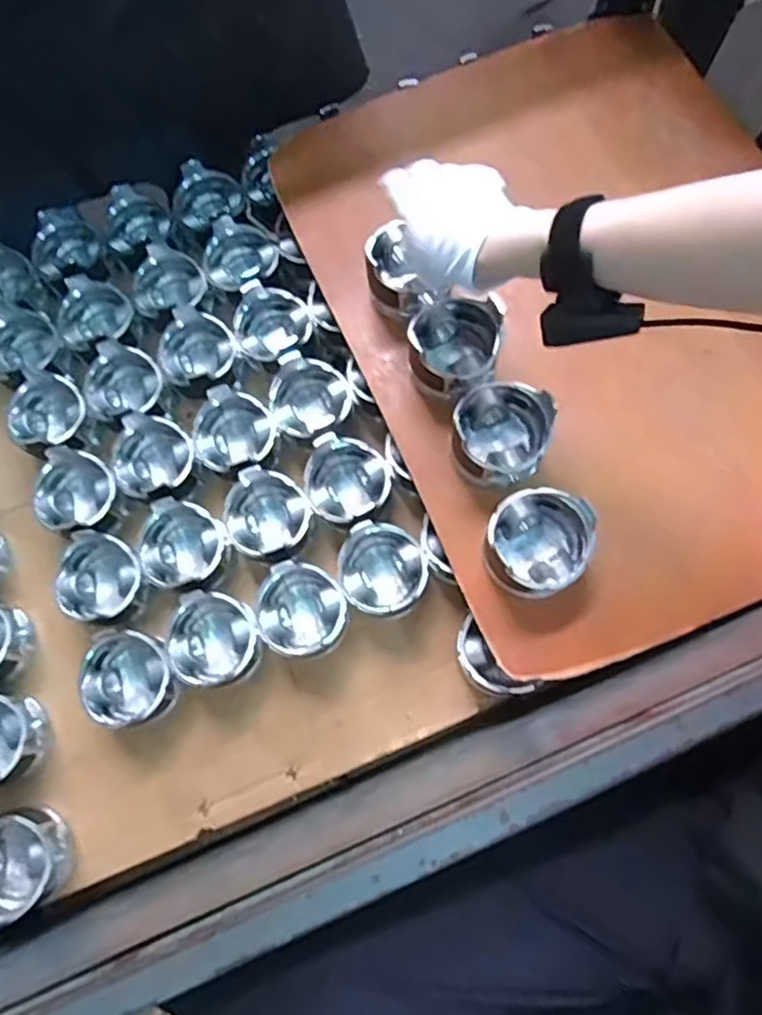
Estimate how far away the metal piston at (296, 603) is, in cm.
62.0
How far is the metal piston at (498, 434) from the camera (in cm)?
58.7
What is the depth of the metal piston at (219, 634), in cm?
62.7
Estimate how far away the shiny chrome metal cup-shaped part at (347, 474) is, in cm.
65.5
